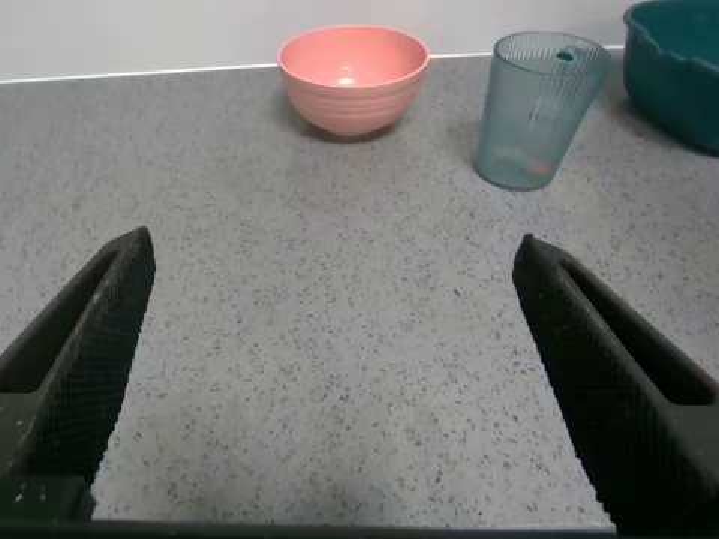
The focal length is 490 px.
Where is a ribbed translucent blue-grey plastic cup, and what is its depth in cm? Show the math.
Position in the image: (531, 142)
Edges: (523, 188), (558, 33)
Apparent size = √((558 − 523)² + (188 − 33)²) = 159 px
True size ≈ 13.2 cm
Distance = focal length × true size / apparent size = 490 × 13.2 / 159 = 40.7 cm
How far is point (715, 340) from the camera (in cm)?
31.1
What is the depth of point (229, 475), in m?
0.265
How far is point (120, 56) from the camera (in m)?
0.629
